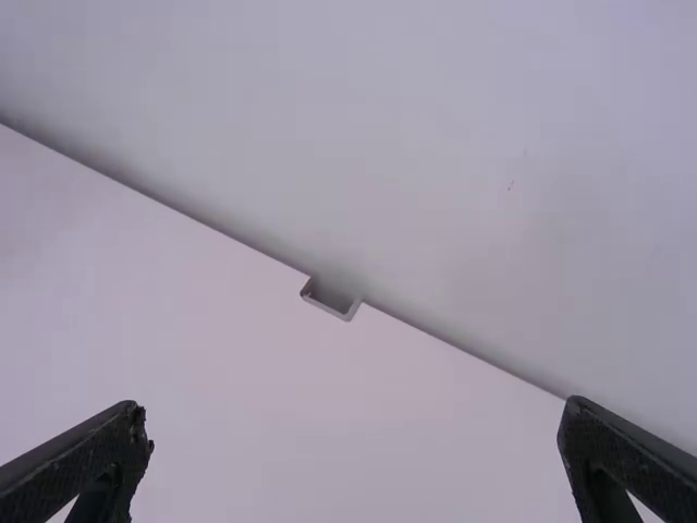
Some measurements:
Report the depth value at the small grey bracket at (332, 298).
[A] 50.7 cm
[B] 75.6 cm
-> A
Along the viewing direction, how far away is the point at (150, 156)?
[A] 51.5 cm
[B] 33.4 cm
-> A
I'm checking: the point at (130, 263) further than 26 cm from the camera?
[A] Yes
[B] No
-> A
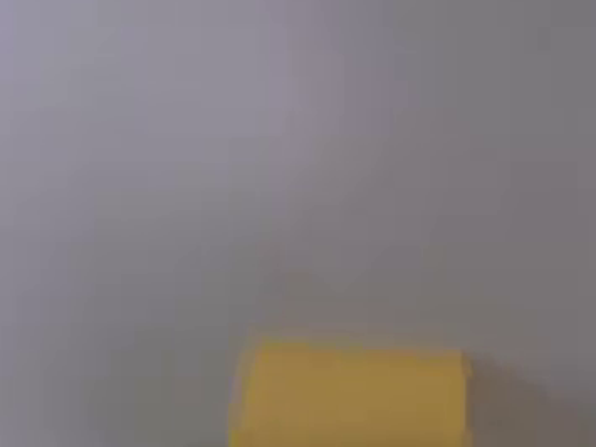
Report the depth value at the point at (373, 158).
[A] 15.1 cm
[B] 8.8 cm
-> B
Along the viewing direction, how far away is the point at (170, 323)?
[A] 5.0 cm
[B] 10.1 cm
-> B
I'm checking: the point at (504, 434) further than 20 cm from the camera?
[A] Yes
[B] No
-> B
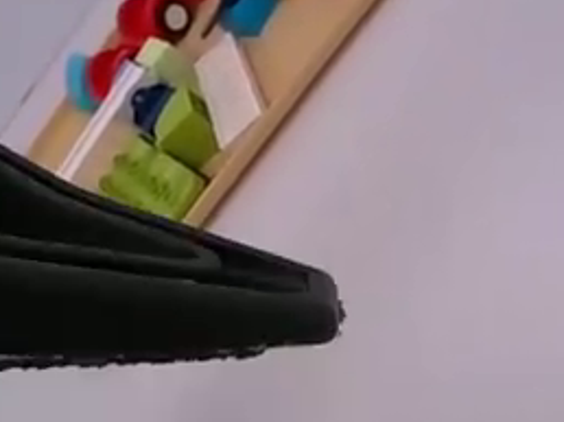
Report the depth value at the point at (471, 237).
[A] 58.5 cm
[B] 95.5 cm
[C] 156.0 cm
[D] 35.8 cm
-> D
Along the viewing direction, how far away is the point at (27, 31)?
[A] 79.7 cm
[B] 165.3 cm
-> A
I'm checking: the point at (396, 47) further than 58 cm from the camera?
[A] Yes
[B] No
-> B
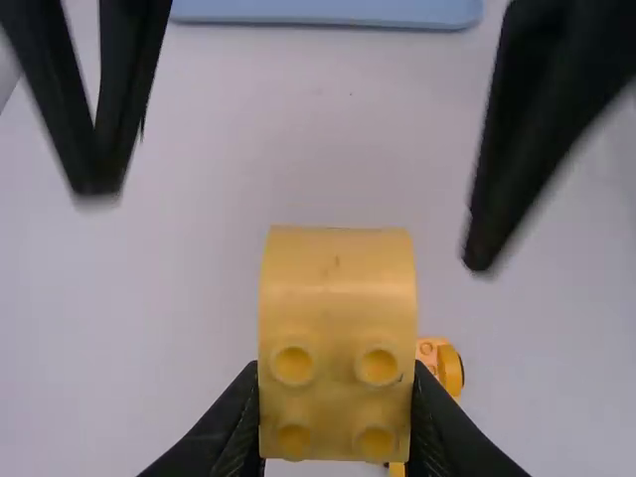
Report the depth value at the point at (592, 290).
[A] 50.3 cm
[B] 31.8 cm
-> B
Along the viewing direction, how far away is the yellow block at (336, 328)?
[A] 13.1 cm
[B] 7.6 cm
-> B
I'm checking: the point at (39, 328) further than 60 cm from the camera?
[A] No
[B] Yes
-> A
